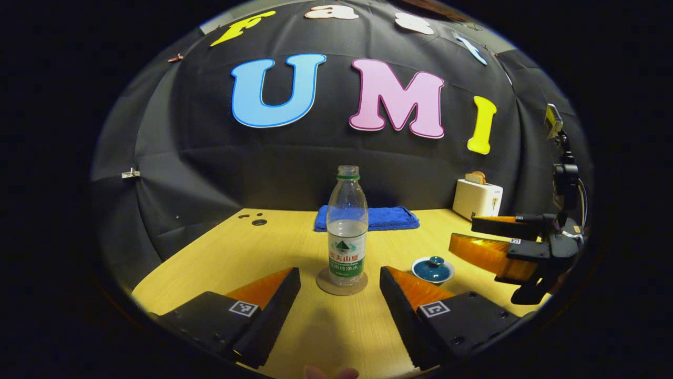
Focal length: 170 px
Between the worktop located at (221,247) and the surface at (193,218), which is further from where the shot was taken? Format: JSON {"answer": "surface at (193,218)"}
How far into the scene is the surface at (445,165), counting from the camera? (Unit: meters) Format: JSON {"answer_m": 0.535}
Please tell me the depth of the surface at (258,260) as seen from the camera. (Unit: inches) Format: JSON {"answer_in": 12.4}
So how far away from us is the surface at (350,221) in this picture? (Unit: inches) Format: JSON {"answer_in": 8.4}
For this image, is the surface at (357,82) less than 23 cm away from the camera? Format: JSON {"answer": false}
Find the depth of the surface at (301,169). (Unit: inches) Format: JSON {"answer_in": 20.1}
